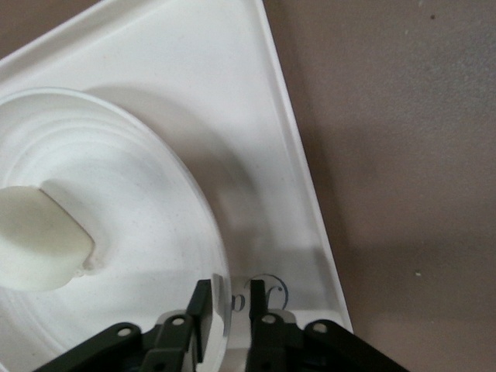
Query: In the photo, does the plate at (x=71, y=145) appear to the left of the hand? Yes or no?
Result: Yes.
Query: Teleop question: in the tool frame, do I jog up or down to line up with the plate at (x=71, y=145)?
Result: Up.
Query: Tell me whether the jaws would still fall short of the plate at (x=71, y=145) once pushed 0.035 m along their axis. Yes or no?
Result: No.
